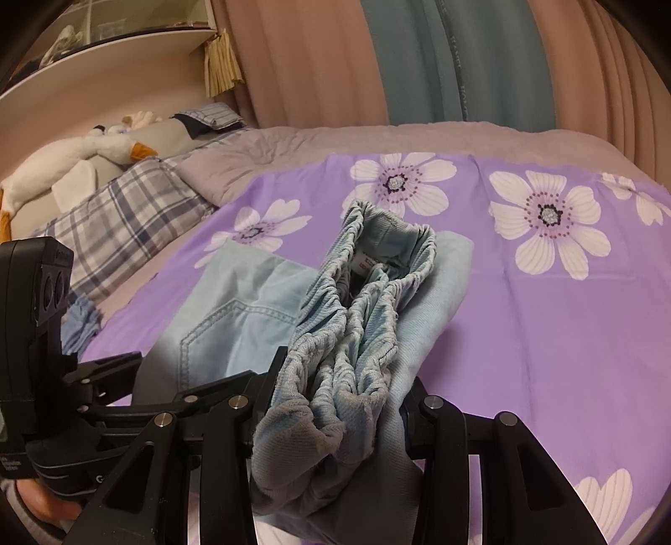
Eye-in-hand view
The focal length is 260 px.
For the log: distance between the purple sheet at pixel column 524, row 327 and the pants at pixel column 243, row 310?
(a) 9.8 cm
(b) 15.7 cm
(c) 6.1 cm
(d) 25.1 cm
d
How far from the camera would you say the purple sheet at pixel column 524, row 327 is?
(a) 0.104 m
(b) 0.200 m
b
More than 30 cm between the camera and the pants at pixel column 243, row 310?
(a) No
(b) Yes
a
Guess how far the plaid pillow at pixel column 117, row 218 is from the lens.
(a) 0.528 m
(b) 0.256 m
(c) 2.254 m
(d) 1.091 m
a
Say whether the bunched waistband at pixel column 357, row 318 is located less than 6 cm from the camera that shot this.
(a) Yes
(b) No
b
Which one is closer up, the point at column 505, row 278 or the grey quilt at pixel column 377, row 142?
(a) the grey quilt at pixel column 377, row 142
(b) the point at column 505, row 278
b
